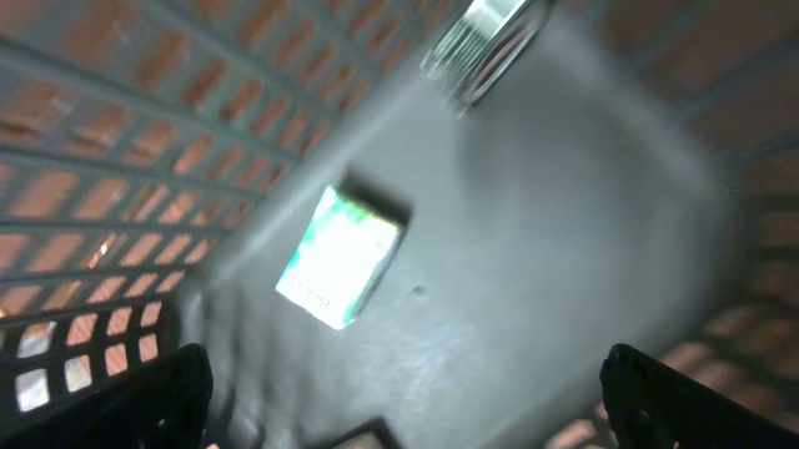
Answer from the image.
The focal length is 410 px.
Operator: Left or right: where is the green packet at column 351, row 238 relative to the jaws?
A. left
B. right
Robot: A.
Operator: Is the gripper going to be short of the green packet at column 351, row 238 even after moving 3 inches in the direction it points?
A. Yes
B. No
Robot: A.
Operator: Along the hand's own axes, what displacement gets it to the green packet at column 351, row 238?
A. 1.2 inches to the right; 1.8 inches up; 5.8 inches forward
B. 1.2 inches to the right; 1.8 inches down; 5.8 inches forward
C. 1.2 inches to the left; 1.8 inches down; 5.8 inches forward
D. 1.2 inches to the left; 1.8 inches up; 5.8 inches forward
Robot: C.
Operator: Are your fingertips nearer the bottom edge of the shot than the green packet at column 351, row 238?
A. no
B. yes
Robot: B.
